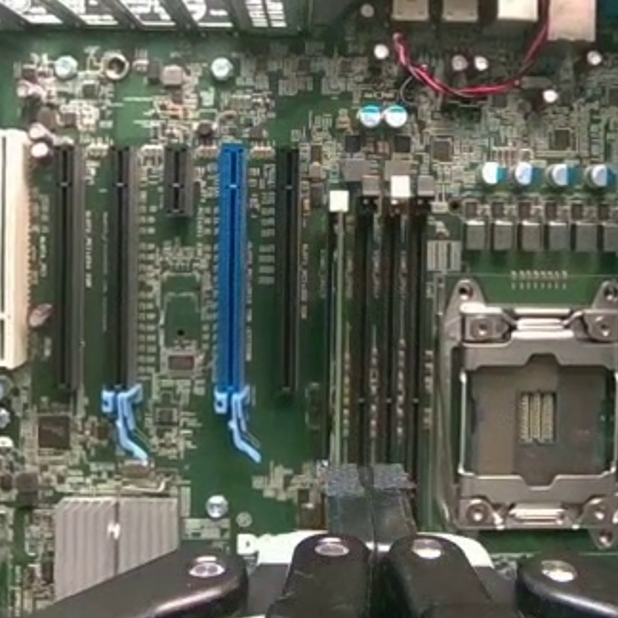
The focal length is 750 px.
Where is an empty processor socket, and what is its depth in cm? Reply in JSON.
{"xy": [536, 409], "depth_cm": 28.5}
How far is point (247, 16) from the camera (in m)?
0.26
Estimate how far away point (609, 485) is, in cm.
28.3
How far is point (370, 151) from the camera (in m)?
0.28
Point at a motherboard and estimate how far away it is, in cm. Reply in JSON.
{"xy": [292, 123], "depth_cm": 28.4}
